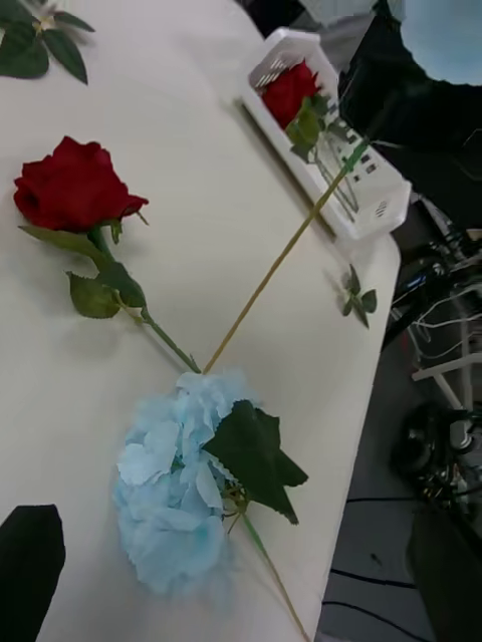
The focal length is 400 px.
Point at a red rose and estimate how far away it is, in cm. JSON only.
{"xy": [75, 186], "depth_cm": 28.1}
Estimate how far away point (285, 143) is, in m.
0.664
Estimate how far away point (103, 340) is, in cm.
31.2
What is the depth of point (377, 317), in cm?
73.4
